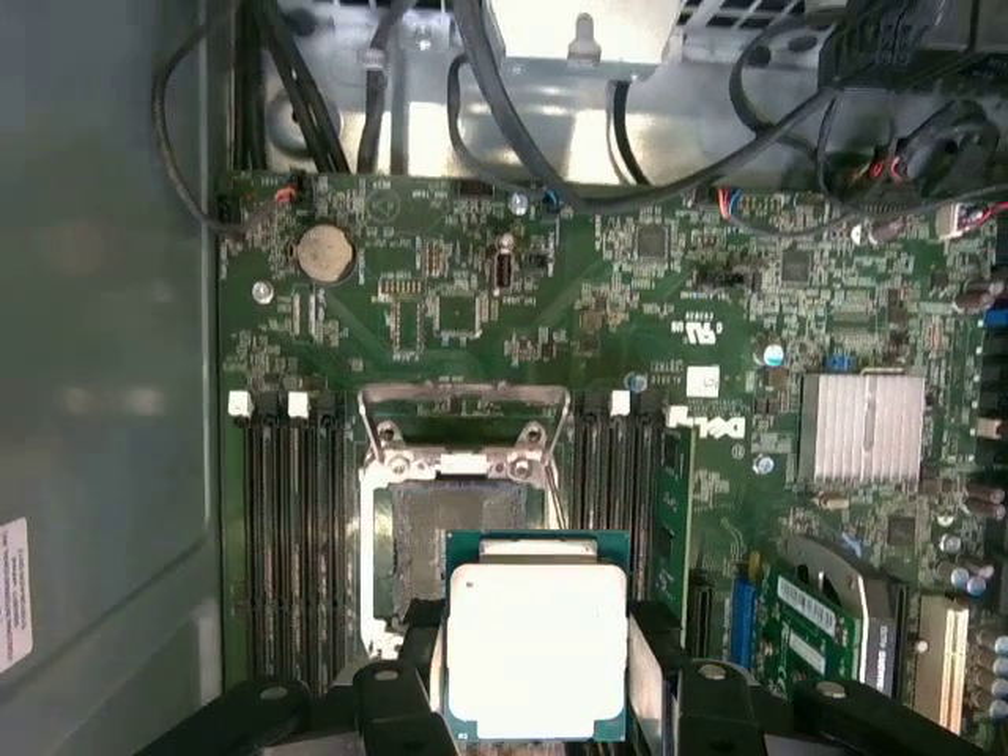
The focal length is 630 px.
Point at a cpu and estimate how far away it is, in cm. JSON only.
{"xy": [536, 637], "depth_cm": 14.2}
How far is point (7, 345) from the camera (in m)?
0.123
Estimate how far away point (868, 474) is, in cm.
24.2
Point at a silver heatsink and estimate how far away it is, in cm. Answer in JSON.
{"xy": [862, 427], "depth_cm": 24.1}
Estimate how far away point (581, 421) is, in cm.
24.1
